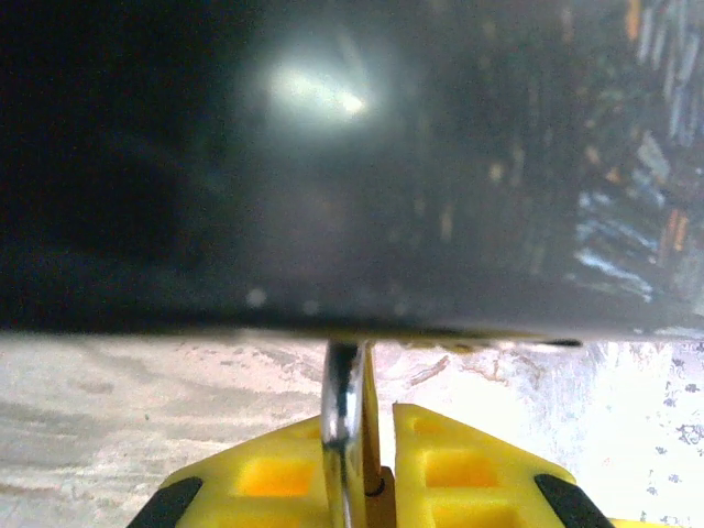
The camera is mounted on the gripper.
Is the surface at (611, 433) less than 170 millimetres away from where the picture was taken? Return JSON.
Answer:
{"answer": false}
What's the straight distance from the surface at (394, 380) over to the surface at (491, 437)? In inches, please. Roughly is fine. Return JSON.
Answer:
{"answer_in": 3}
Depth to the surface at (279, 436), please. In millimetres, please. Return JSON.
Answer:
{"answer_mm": 74}
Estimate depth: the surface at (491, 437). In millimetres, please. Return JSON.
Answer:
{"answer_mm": 72}
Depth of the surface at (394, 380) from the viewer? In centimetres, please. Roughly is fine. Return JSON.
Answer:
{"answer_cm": 16}
